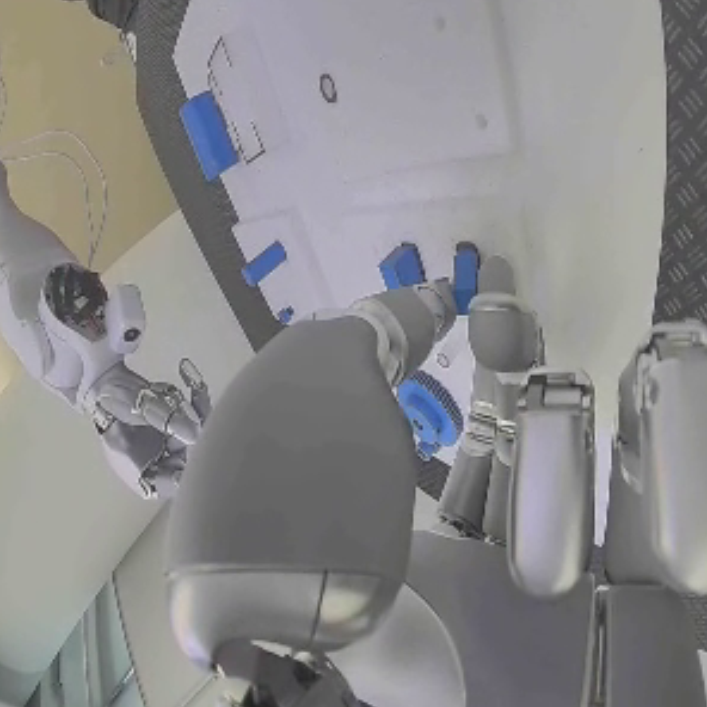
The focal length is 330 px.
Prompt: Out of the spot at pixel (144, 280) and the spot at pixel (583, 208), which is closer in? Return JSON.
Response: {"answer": "spot at pixel (583, 208)"}

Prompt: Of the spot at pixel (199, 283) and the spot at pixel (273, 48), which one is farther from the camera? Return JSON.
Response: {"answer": "spot at pixel (199, 283)"}

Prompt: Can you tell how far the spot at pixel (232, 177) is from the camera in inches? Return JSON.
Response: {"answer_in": 12.3}

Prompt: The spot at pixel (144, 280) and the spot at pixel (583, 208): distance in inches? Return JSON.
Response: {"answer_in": 66.9}

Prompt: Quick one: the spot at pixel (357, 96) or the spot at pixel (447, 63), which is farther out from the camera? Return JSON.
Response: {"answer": "spot at pixel (357, 96)"}

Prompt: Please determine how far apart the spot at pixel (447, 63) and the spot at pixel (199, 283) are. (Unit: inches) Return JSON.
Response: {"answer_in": 62.9}

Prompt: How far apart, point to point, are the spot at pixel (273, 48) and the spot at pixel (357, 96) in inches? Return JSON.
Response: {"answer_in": 2.9}

